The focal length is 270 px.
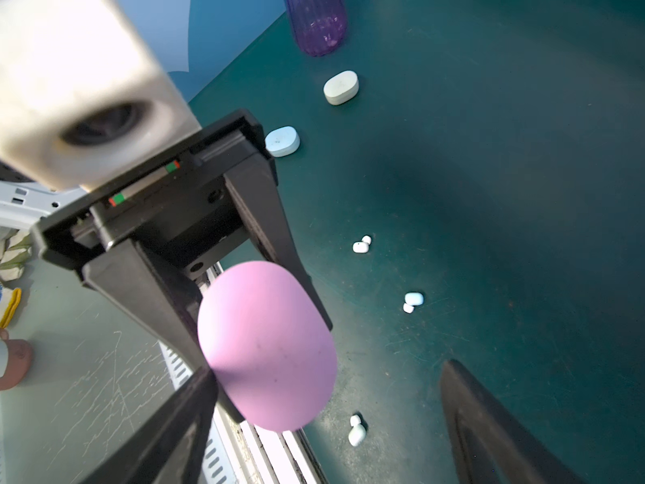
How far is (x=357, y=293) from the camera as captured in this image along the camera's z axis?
0.37m

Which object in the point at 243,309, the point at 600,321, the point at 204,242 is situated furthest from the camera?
the point at 600,321

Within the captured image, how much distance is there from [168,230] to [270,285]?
0.06 metres

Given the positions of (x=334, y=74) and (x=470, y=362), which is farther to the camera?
(x=334, y=74)

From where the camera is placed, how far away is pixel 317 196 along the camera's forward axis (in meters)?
0.43

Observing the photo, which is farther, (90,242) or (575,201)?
(575,201)

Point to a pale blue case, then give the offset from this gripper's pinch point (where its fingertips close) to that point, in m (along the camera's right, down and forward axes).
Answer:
(282,141), offset (-0.072, -0.207, 0.356)

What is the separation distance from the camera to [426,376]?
1.074 feet

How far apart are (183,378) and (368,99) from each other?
1.663 ft

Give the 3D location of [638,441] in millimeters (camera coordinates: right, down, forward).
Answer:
(293, 172, 267)

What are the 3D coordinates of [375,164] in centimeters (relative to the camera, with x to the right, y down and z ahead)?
(8.2, -11.2, 41.4)

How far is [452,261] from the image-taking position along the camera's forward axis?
0.35 m

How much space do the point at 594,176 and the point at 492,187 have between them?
0.11 metres

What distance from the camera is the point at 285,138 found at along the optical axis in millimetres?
452

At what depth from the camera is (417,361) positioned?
33.3cm

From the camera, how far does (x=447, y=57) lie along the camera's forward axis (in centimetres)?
42.6

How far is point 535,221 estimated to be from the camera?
33.4cm

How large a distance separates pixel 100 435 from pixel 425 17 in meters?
0.83
